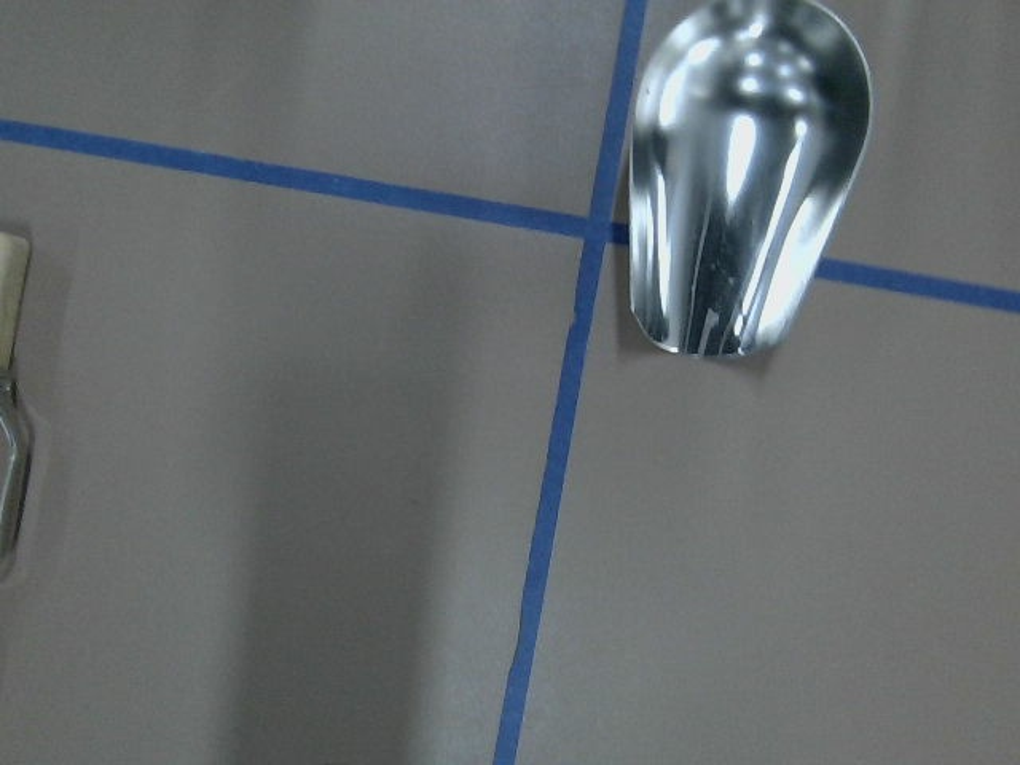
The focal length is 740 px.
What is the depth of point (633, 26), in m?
0.341
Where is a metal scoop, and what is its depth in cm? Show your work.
Pixel: (753, 118)
Opposite edges: (632, 173), (850, 182)
Span in the image = sqrt((850 - 632)**2 + (182 - 173)**2) = 218 px
Actual span ~ 8.9 cm
Distance from the camera = focal length * actual span / span in the image = 740 * 8.9 / 218 = 30.2 cm
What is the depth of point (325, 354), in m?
0.341
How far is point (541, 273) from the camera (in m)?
0.340
